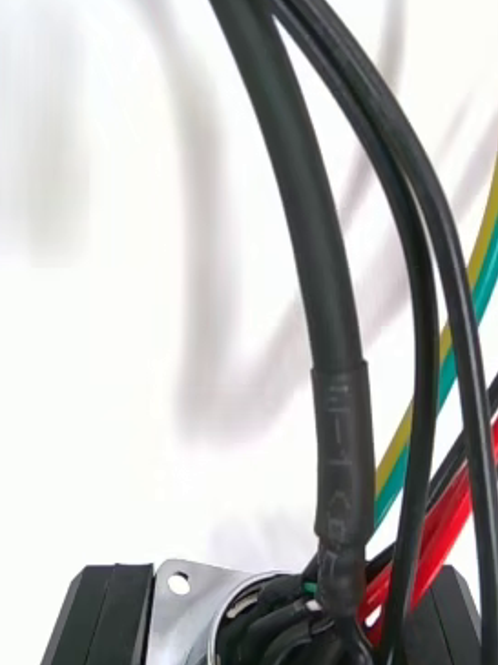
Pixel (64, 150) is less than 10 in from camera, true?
yes

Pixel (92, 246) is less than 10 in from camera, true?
yes

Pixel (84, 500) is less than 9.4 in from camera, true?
yes

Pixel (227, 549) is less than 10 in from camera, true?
yes

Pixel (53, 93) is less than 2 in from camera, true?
no

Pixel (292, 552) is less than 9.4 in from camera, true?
yes

